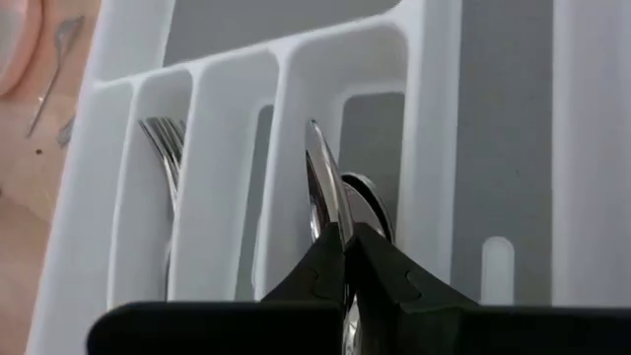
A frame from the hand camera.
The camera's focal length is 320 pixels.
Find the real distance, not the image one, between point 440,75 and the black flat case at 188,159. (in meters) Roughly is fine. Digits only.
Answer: not in view
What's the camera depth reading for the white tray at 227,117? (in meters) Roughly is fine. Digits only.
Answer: 0.18
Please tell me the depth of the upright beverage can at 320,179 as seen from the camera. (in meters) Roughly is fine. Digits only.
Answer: not in the image
